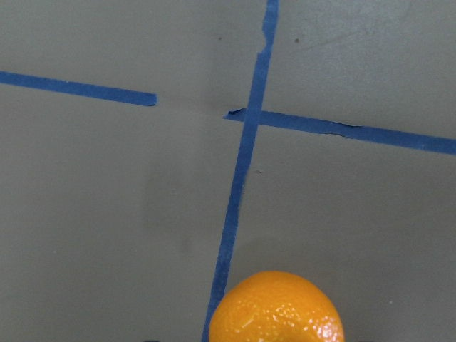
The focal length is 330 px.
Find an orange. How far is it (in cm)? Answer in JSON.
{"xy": [274, 306], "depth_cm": 17.7}
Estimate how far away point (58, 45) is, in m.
0.260
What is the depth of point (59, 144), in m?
0.255
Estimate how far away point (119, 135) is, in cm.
24.8
